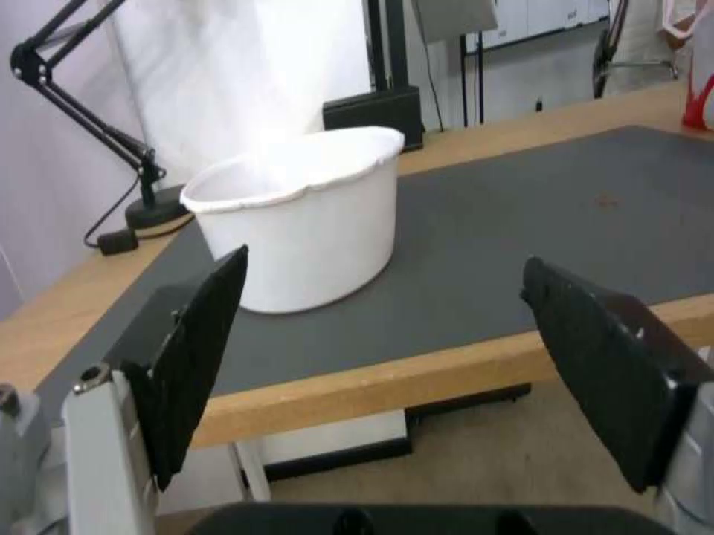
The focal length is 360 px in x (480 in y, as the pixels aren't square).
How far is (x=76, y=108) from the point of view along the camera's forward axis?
2.113ft

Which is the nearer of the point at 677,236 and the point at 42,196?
the point at 677,236

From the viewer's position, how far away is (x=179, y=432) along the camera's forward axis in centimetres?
8.8

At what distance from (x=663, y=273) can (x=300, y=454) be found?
3.687 ft

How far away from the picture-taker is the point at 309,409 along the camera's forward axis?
0.268 metres

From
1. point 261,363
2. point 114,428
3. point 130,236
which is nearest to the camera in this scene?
point 114,428

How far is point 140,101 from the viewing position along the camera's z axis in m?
0.824

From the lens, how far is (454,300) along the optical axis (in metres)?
0.312

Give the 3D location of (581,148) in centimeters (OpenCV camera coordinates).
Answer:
(35.0, -14.0, 55.8)

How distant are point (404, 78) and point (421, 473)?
34.52 inches

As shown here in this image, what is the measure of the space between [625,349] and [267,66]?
2.787 feet

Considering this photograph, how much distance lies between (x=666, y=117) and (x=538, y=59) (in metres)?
2.826

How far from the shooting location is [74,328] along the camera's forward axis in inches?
15.64

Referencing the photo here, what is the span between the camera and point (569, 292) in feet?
0.327

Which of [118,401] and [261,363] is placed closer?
[118,401]

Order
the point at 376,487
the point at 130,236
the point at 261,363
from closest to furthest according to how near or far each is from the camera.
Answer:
1. the point at 261,363
2. the point at 130,236
3. the point at 376,487

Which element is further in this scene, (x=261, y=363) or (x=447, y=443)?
(x=447, y=443)

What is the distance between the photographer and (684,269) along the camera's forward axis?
28.5 centimetres

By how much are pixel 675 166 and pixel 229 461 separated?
46.91 inches

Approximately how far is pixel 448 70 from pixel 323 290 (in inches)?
119.11

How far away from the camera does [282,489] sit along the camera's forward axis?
3.849 ft

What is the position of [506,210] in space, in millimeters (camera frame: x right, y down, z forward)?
(180, -53, 433)

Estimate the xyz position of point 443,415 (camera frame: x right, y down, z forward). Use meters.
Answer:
(0.307, 0.390, 1.276)
